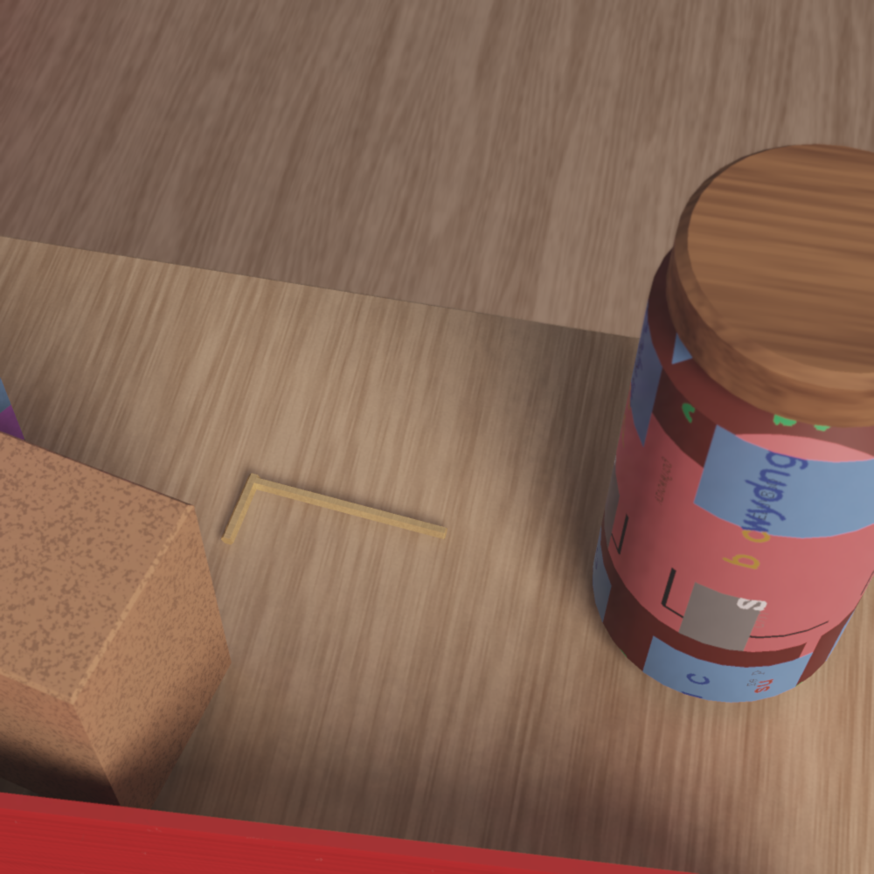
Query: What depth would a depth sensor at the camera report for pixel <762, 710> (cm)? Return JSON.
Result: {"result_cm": 35.0}
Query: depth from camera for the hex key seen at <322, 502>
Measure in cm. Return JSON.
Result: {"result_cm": 37.7}
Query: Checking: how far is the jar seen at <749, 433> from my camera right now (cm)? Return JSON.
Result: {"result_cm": 26.0}
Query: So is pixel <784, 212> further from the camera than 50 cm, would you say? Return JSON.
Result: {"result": false}
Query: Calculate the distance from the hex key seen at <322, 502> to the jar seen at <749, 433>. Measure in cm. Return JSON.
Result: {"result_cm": 14.5}
